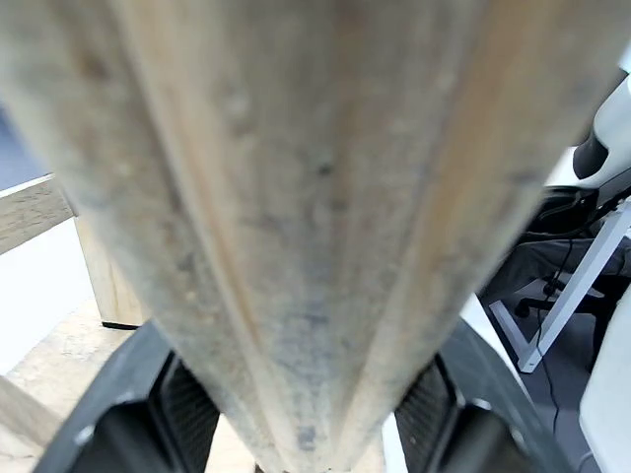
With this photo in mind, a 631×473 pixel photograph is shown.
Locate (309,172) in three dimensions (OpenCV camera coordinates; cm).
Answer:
(-0.1, -1.0, 3.7)

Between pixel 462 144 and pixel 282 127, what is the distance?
22 millimetres

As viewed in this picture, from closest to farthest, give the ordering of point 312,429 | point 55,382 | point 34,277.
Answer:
point 312,429, point 55,382, point 34,277

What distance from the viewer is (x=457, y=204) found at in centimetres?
4.0

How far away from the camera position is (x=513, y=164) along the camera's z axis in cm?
3.8

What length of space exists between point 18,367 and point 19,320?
61mm

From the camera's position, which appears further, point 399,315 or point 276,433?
point 276,433

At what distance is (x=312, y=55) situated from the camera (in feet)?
0.11

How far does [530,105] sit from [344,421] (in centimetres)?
6.8

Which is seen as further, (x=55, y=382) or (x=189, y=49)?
(x=55, y=382)

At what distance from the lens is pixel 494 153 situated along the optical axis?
0.04m

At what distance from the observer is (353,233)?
4.1cm

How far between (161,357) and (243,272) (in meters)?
0.03

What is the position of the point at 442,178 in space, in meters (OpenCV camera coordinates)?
(0.016, -0.009, 0.039)

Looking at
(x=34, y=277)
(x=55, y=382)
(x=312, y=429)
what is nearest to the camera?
(x=312, y=429)

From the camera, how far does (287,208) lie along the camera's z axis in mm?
40

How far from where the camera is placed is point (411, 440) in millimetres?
66

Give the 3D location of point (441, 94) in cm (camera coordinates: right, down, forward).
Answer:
(1.4, -1.8, 3.4)

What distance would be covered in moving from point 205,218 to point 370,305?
0.03 metres

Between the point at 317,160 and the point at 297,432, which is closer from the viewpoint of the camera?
the point at 317,160

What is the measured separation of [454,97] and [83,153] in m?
0.04

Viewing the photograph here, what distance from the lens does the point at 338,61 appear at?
0.03 m

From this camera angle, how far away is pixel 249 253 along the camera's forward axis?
4.4 centimetres
